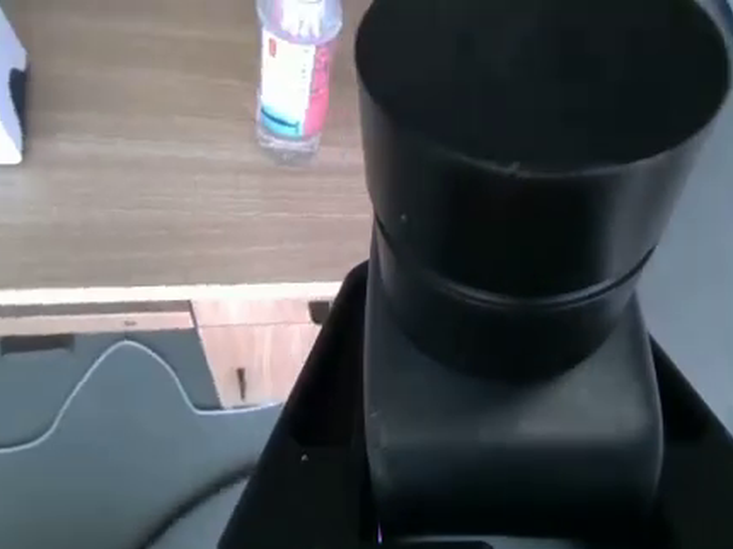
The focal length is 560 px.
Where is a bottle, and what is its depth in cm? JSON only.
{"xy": [294, 133], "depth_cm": 48.7}
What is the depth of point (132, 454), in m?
1.01
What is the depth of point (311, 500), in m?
0.07
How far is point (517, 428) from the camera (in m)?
0.07
